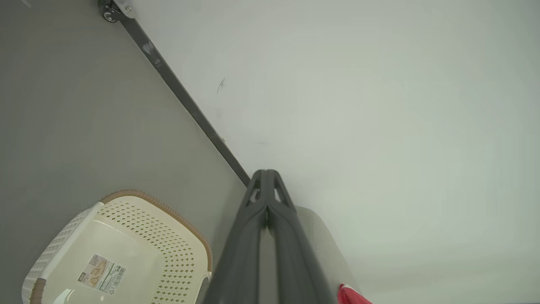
Tell me the distance from the camera to the spot at 139,242.
43.5 centimeters
Please tell me the depth of the spot at 154,265 as seen from the camera.
46.4 centimeters
How far off is the spot at 139,242 from the spot at 154,265?
7.2 centimeters
